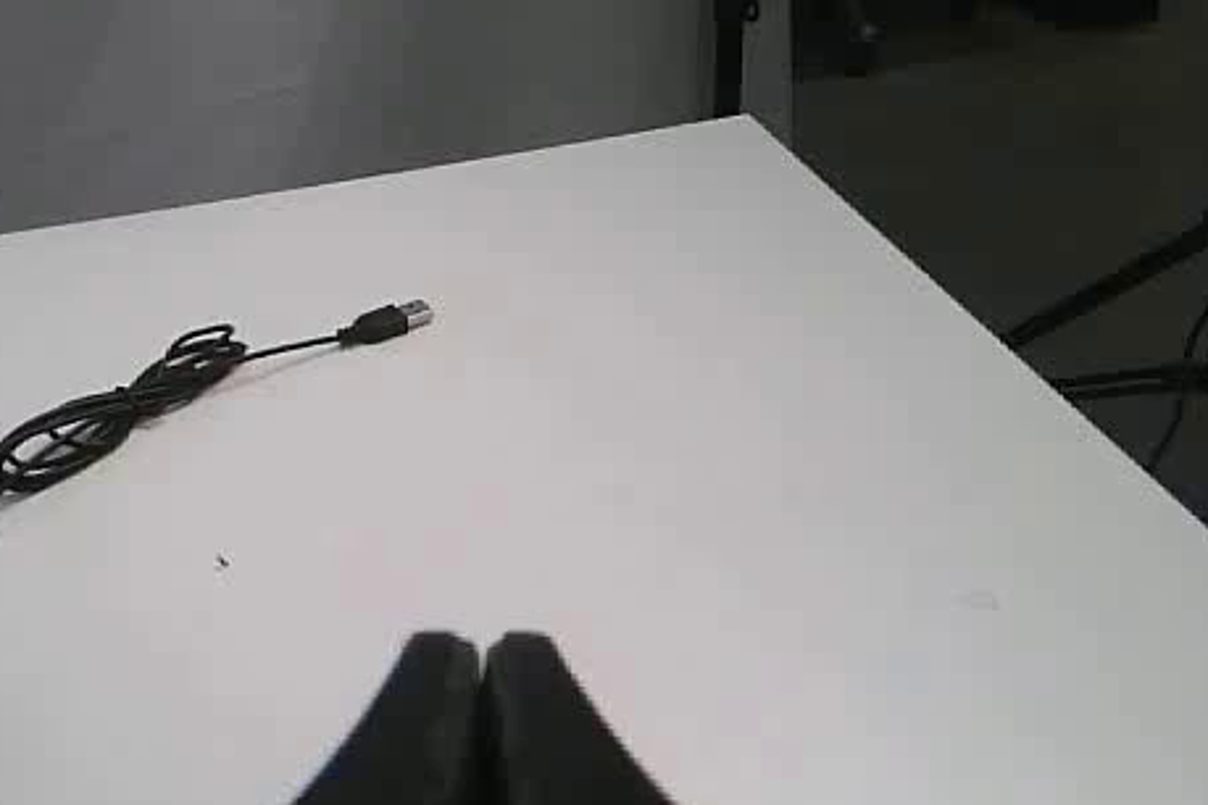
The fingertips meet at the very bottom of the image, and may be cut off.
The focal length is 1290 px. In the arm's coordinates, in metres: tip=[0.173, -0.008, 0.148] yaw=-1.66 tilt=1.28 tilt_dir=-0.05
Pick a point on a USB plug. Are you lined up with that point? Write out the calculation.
USB plug: pixel (393, 324)
Going straight down, the gripper lands: below the image
Error right in the image: about -0.045 m
Error up in the image: about 0.365 m
Image right, in the arm's axes = (cos(yaw), sin(yaw)) = (cos(-1.66), sin(-1.66)) = (-0.089, -0.996)
Image up, in the arm's axes = (-sin(yaw), cos(yaw)) = (0.996, -0.089)
Move = error right * image right + error up * image up = -0.045 * (-0.089, -0.996) + 0.365 * (0.996, -0.089) = (0.368, 0.012) m
Target = tip + move = (0.173, -0.008) + (0.368, 0.012) = (0.541, 0.004) m
Distance to move = sqrt(0.368^2 + 0.012^2) = 0.368 m
Lined up (within 0.02 m)? 0.368 >= 0.02, so no
